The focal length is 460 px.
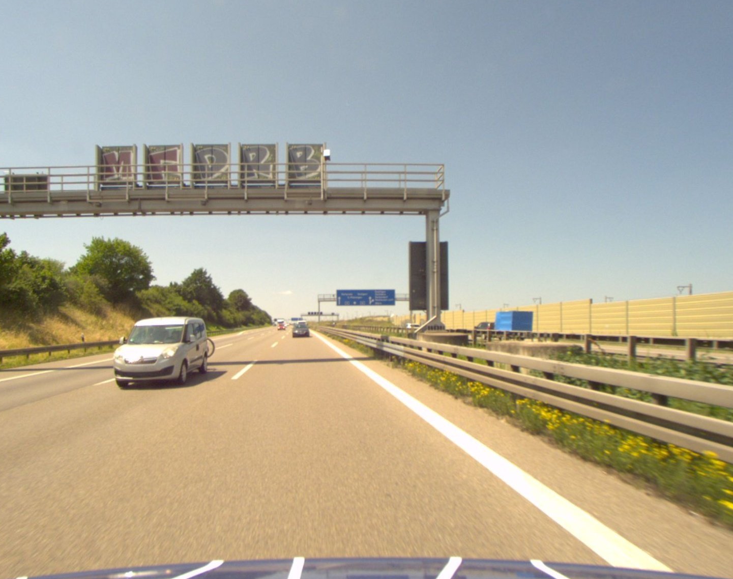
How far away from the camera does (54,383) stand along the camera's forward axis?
503 inches

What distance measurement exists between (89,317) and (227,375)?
1262 inches

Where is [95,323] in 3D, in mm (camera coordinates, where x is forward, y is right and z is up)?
(37510, -24050, -2997)

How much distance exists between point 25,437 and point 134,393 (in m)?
4.43

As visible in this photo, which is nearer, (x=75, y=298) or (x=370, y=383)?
(x=370, y=383)

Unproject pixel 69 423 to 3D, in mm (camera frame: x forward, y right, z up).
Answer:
(7367, -5302, -2359)

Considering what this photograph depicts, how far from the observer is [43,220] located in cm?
1689

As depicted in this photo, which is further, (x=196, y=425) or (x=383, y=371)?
(x=383, y=371)

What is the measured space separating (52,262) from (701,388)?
46162mm

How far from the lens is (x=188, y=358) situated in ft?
39.2

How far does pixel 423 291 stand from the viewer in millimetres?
18828

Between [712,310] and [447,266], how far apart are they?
25.7m

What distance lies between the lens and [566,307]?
52.5m

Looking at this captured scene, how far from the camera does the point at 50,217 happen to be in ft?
55.0

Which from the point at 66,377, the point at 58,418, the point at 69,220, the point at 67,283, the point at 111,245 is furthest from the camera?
the point at 111,245

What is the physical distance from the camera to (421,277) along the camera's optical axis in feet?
62.0

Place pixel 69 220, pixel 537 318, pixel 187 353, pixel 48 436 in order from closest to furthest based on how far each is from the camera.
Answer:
pixel 48 436
pixel 187 353
pixel 69 220
pixel 537 318

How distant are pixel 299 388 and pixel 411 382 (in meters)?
2.91

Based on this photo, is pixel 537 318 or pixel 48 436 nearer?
pixel 48 436

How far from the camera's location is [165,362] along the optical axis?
10.9 m

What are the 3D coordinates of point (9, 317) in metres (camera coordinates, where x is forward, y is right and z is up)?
(27.86, -24.14, -1.81)

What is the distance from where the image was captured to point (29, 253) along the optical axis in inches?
1487

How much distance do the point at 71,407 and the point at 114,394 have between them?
170 centimetres
